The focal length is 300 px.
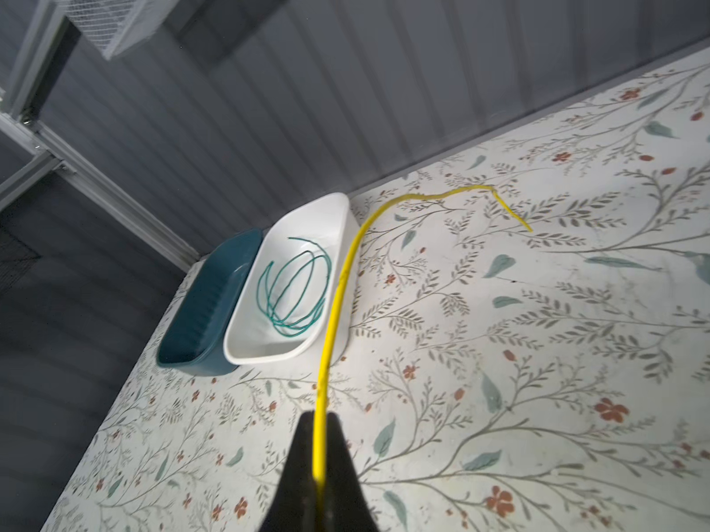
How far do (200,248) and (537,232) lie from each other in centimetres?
79.5

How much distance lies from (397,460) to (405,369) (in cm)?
7.2

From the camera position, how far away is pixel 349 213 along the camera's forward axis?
39.9 cm

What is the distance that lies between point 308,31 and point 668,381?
1.584 feet

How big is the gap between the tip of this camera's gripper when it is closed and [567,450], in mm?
200

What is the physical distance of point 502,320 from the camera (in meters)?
0.282

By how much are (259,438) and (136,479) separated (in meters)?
0.235

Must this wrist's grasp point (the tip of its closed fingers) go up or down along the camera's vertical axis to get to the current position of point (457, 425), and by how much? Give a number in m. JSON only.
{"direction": "down", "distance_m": 0.070}

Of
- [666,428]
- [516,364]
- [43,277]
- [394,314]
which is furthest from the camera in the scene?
[43,277]

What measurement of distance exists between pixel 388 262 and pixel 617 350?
0.223m

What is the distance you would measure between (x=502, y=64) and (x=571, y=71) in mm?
83

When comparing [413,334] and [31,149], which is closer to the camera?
[413,334]

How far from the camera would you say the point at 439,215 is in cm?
39.6

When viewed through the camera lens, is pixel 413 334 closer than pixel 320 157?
Yes

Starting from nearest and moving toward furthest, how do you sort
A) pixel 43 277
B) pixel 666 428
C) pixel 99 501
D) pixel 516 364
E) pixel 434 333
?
pixel 666 428 → pixel 516 364 → pixel 434 333 → pixel 99 501 → pixel 43 277

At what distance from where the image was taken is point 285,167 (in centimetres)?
56.6

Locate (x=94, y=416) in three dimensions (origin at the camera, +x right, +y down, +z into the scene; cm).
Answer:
(-54.9, 29.8, 57.3)

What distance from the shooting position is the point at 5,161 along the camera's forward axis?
51.6 cm

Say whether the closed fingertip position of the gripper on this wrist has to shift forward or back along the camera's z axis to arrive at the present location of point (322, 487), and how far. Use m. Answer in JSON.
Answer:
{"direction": "back", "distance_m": 0.029}

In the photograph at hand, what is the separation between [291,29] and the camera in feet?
1.296

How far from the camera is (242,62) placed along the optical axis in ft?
1.413

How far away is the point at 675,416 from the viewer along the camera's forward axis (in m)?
0.201

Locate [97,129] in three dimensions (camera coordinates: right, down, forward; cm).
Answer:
(-53.0, -26.3, 54.9)

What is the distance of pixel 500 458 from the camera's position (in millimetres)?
227

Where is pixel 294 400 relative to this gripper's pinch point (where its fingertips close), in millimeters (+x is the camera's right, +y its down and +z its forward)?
(-59, 97, 247)

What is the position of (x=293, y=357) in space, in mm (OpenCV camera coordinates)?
(-64, 87, 298)

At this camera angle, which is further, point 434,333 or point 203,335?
point 203,335
